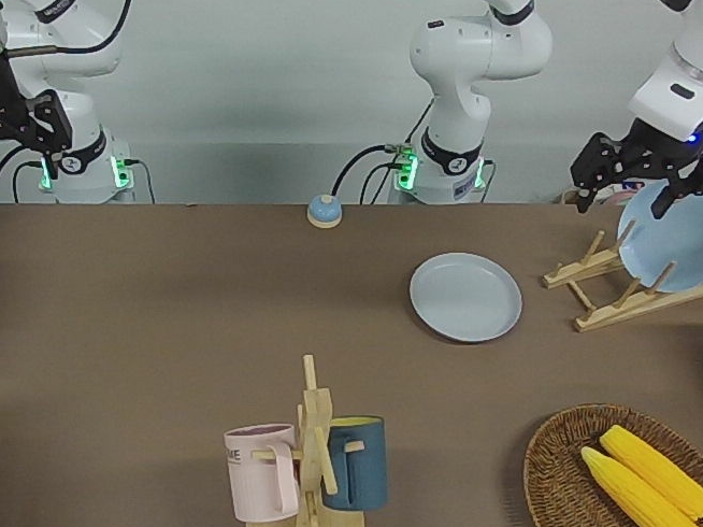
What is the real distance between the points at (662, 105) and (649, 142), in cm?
8.2
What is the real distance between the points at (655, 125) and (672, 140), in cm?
6.8
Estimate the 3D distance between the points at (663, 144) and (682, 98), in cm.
7.4
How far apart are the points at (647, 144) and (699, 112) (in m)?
0.09
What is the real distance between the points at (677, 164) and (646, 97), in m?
0.14
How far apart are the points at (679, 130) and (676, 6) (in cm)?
12.2
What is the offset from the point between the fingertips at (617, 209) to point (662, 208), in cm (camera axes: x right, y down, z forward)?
4.4, 0.2, -1.9
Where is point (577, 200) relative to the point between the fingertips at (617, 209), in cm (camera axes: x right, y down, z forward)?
-5.6, -0.8, -1.6
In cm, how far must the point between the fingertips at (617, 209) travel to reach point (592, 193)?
6.0
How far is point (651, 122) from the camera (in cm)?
62.9
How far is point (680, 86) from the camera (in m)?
0.62
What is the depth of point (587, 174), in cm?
75.2
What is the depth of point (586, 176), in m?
0.75
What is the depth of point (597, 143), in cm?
73.0
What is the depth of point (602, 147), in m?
0.72
